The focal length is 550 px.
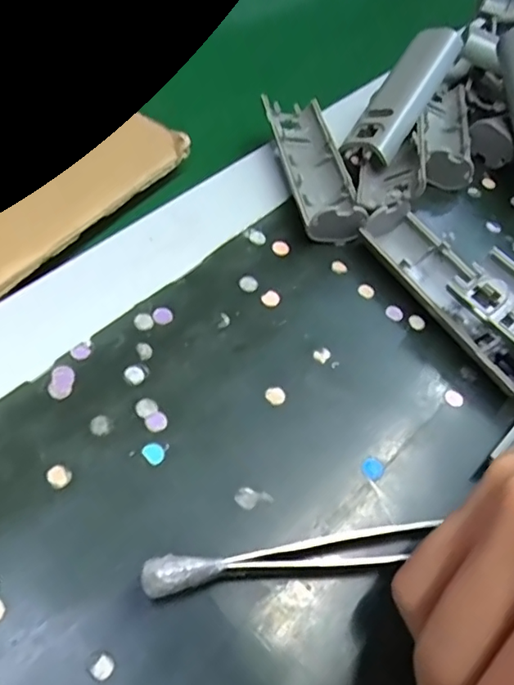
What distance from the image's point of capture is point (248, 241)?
0.269 m

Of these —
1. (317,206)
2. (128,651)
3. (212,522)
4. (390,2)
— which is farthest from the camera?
(390,2)

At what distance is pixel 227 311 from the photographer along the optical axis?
24.2 cm

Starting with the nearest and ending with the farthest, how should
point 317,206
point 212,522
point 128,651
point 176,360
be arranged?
point 128,651 < point 212,522 < point 176,360 < point 317,206

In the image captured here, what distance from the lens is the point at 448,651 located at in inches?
5.10

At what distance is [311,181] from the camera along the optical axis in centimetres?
29.8

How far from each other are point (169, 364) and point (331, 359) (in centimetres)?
6.9

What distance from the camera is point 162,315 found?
235mm

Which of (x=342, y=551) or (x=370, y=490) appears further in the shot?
(x=370, y=490)

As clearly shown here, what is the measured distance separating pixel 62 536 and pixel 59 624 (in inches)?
1.02

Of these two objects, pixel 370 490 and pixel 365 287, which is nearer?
pixel 370 490

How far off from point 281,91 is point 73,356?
683mm

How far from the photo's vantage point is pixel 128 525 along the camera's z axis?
184mm

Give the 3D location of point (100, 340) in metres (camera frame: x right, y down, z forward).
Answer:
(-0.064, -0.001, 0.223)

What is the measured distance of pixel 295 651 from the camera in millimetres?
171

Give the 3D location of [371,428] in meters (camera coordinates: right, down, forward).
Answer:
(0.046, 0.035, 0.220)

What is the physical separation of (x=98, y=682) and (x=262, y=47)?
2.615ft

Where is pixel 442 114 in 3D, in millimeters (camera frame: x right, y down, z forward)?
(119, -146, 352)

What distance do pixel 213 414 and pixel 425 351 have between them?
0.103m

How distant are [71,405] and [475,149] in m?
0.279

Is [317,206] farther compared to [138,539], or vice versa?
[317,206]

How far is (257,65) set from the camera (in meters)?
0.786

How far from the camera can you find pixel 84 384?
0.212 m
